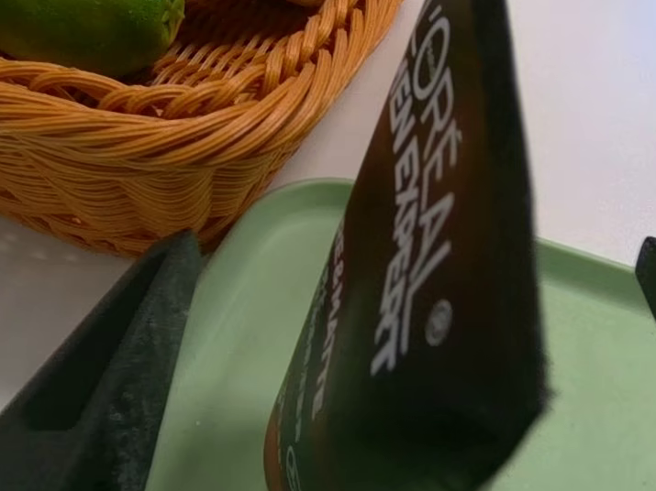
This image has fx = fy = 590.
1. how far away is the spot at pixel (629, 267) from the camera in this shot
19.8 centimetres
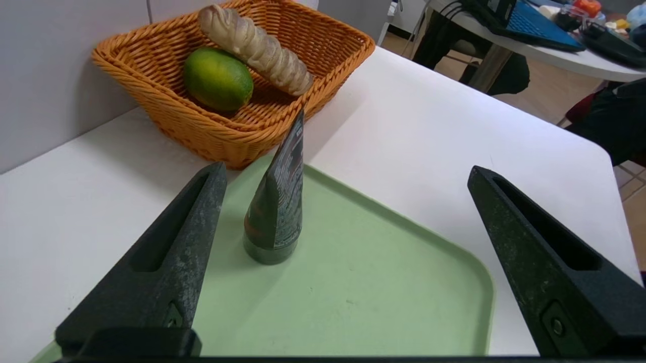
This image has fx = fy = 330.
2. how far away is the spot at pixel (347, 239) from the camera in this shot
31.6 centimetres
